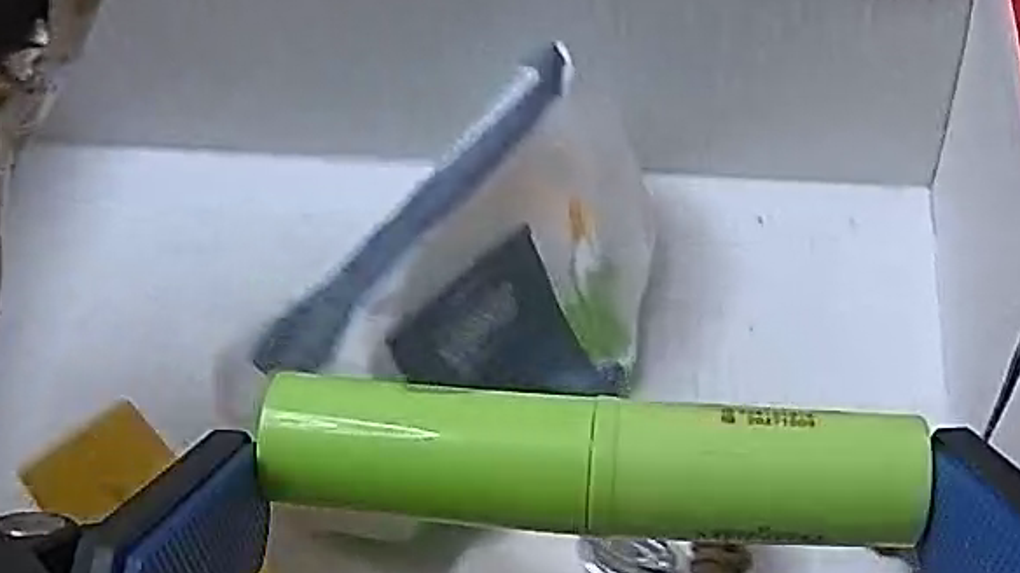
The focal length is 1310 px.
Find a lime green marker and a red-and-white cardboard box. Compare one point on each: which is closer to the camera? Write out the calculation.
Lime green marker: pixel (374, 446), depth: about 12.7 cm
Red-and-white cardboard box: pixel (811, 13), depth: about 30.3 cm
Compare the depths: 12.7 < 30.3
Closer: lime green marker
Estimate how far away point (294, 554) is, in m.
0.264
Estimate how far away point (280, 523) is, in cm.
26.9
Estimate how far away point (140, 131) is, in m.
0.351
